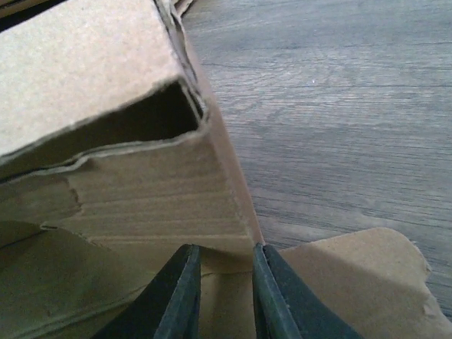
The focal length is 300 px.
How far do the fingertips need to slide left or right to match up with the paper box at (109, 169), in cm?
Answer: left: 2.2 centimeters
